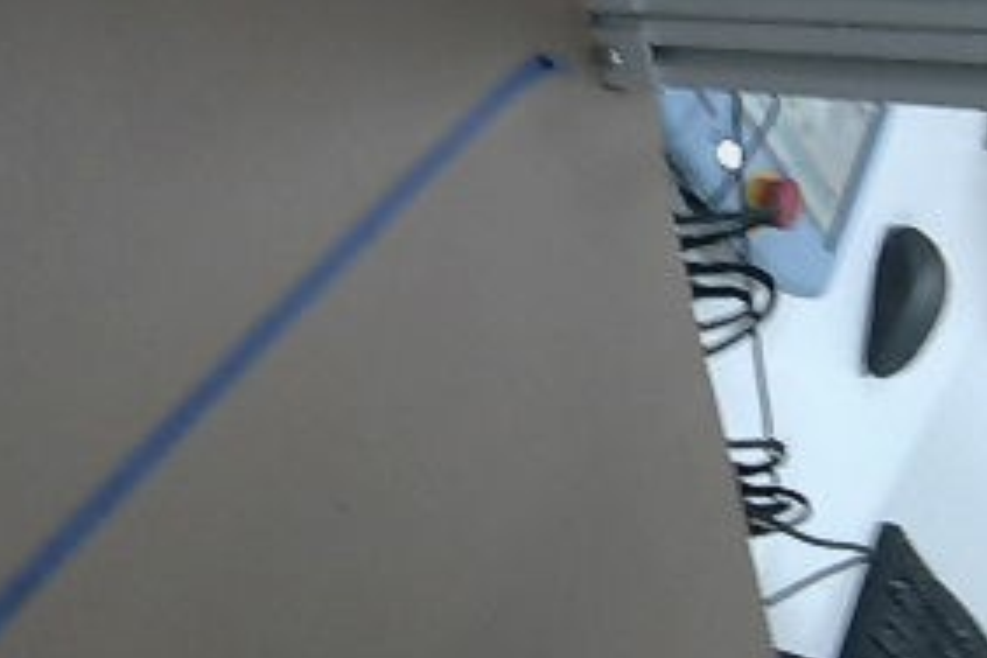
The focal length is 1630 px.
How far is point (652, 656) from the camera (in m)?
0.714
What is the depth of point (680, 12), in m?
0.560
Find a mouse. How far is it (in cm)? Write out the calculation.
Pixel: (908, 267)
Edge pixels: (895, 372), (918, 234)
Size in pixels = √((918 − 895)² + (372 − 234)²) = 140 px
True size ≈ 9.8 cm
Depth = focal length × true size ÷ size in pixels = 1630 × 9.8 ÷ 140 = 114.1 cm
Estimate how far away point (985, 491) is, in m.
1.407
